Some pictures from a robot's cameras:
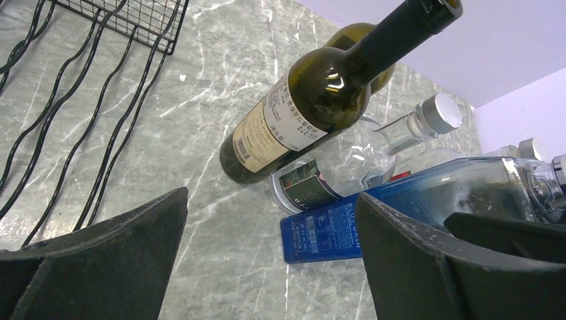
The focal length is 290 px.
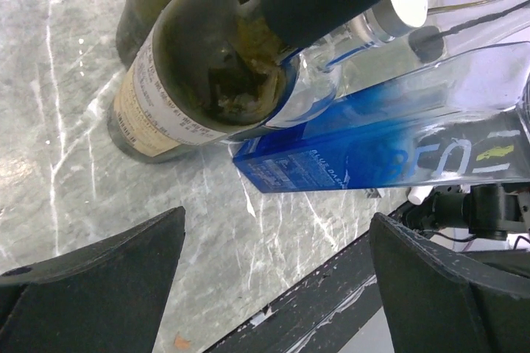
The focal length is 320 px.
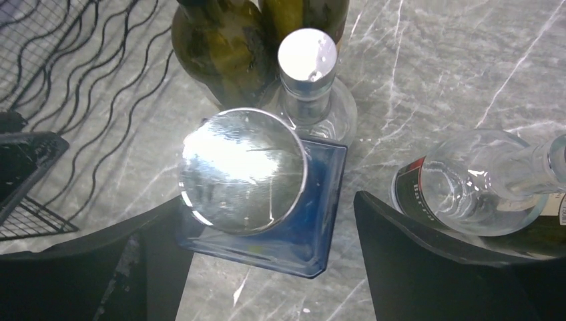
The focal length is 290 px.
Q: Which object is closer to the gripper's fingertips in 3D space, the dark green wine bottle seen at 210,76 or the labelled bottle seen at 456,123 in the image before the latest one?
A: The dark green wine bottle
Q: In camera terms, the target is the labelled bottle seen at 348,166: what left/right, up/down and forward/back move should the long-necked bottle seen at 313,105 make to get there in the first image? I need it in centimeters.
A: 4.4 centimeters to the right, 4.9 centimeters down, 7.1 centimeters forward
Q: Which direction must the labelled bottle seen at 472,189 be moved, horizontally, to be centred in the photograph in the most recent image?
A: Left
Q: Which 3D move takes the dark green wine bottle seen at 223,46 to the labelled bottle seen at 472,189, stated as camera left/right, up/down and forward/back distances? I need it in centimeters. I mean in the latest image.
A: 19.4 centimeters to the right, 10.4 centimeters down, 2.9 centimeters forward
